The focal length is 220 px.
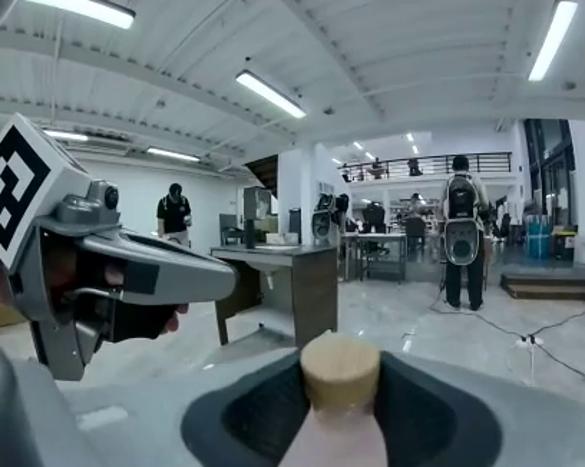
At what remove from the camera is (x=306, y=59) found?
2.323m

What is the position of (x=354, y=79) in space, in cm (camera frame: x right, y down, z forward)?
(75.3, -209.9, 248.7)

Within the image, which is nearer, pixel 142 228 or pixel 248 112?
pixel 248 112

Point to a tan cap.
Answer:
(341, 376)

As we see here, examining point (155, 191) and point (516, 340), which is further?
point (155, 191)

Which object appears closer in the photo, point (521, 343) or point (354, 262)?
point (521, 343)

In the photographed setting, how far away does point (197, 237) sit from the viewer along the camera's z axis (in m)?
6.327

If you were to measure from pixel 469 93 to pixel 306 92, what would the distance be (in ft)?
8.423

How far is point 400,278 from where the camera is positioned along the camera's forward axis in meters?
3.240

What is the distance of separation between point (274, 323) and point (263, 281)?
0.453 meters

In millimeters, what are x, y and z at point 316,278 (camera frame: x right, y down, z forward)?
(140, 277, 1296)

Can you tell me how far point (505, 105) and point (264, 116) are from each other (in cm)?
422.3

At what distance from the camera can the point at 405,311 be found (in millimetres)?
2076

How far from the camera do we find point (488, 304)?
1.803m

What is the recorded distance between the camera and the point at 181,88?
275.0cm

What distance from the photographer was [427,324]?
1.694m

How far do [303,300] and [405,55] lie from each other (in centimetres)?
293.3

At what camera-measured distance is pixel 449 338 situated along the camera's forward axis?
139.2 centimetres
